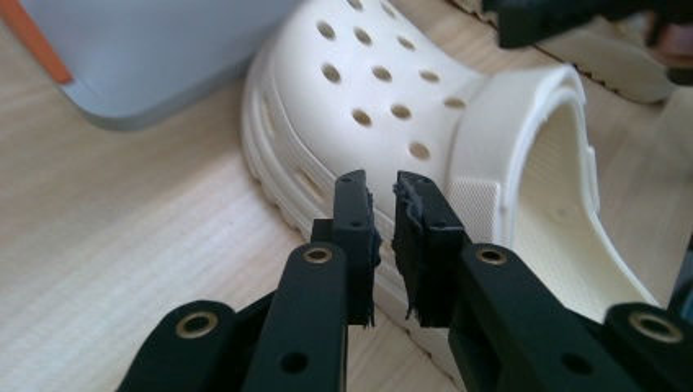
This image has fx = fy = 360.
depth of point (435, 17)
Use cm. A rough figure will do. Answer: 29 cm.
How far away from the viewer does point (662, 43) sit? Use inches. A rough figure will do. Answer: 7 in.
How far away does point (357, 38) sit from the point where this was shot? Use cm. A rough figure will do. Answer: 17 cm.
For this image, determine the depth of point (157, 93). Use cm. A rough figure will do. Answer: 18 cm.
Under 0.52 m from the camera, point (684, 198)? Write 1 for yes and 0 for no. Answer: 1
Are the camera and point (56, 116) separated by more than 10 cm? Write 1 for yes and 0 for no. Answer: 1
